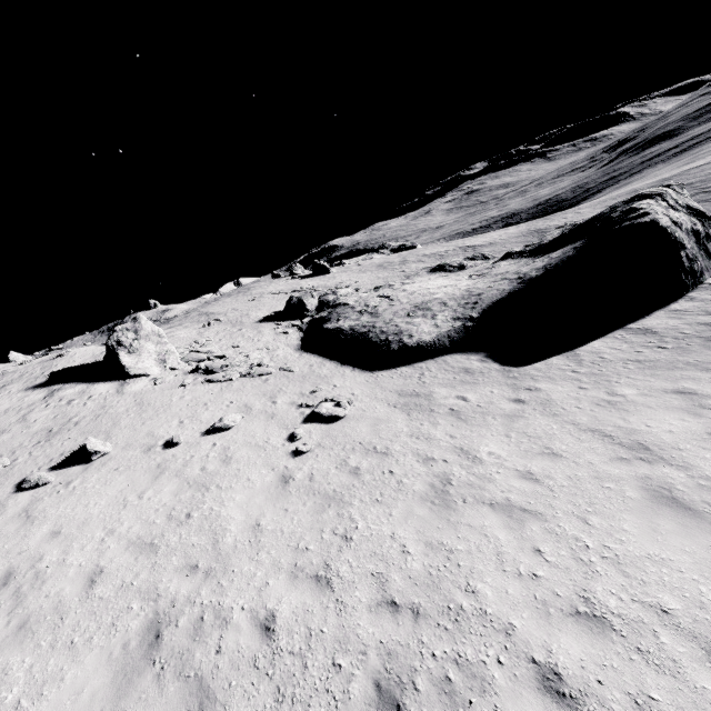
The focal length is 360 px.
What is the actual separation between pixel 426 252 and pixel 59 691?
202ft

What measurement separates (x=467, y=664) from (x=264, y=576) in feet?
12.5

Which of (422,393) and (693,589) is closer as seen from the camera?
(693,589)

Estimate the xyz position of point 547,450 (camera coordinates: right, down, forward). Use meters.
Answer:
(4.68, 2.32, 8.68)

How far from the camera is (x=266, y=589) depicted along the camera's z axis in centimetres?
648

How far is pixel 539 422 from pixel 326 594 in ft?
23.7

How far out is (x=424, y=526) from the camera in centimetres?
716

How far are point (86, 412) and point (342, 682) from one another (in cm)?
1579

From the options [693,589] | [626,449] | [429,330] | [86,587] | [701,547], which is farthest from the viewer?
[429,330]

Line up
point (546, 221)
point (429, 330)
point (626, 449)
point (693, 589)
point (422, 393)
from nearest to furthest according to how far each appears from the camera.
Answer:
point (693, 589)
point (626, 449)
point (422, 393)
point (429, 330)
point (546, 221)

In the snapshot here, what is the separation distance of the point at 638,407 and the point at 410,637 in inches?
342

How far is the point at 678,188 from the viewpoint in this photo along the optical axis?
23031 mm

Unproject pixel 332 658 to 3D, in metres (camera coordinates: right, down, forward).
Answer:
(-0.33, 4.37, 5.13)

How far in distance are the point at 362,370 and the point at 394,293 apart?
9548 millimetres

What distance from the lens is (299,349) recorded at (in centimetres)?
2277

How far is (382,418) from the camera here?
12328 mm

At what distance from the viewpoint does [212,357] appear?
69.0 feet

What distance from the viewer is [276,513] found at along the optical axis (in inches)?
332

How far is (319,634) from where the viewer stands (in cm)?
549

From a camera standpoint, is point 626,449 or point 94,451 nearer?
point 626,449

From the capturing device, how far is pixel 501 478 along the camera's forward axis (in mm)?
8055

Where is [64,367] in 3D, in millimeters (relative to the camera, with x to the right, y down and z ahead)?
(-17046, 684, 20859)
